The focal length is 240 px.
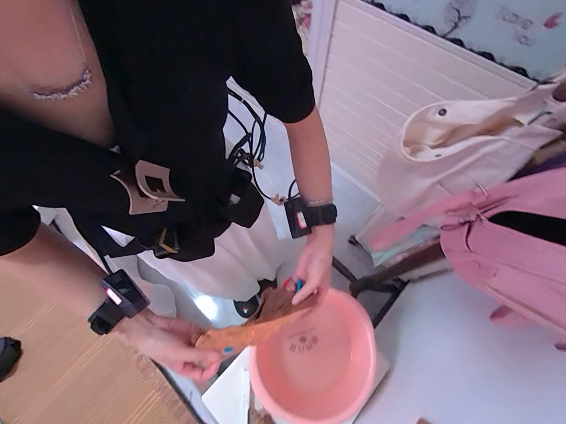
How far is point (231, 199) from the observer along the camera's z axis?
0.475 m

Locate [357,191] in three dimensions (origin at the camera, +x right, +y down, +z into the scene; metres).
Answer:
(0.423, -0.119, 1.363)

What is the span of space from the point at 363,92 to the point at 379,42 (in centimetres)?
19.5

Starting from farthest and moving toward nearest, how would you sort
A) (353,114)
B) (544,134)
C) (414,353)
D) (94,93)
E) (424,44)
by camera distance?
(353,114)
(414,353)
(424,44)
(544,134)
(94,93)

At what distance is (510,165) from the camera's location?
1.294 feet

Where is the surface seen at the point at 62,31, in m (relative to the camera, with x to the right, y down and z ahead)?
(-0.143, -0.117, 0.154)

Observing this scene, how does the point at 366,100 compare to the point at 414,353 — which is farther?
the point at 366,100

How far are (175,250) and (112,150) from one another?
0.252 meters

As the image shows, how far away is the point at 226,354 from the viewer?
1.236ft

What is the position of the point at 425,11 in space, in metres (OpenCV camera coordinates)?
(0.411, -0.580, 0.690)

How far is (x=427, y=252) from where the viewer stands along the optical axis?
0.864m

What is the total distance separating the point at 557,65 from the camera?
550mm

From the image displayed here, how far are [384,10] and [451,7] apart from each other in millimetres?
194

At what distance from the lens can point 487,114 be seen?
392 mm

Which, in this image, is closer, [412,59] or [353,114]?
[412,59]

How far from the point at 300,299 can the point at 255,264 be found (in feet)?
1.848

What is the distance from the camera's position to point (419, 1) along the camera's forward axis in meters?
0.686

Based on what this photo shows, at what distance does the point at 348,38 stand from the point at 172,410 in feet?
4.603

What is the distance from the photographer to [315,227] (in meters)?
0.433

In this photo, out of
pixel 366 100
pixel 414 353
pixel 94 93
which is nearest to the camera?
pixel 94 93

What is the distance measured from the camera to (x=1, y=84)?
0.528ft

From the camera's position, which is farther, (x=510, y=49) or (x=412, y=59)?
(x=412, y=59)

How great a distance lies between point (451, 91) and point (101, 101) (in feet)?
3.010
